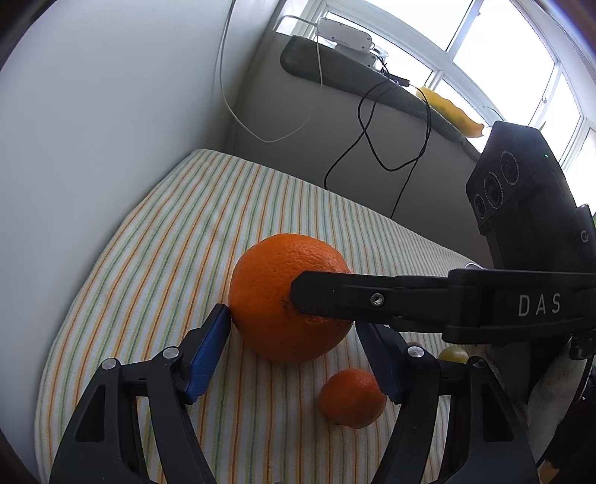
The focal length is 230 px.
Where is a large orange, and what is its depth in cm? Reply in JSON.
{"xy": [287, 302], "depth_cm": 10.0}
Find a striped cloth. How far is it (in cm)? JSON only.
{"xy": [186, 223], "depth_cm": 16.6}
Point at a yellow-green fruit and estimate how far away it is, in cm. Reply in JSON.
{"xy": [453, 354], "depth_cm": 15.0}
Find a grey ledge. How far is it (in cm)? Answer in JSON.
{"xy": [332, 67], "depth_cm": 31.8}
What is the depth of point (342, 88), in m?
0.344
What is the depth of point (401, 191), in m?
0.497
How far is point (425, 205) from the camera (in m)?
0.516
